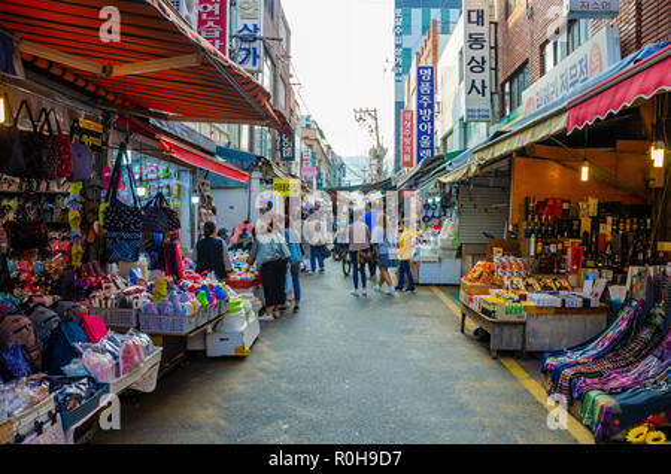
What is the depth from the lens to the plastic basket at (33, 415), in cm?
267.4
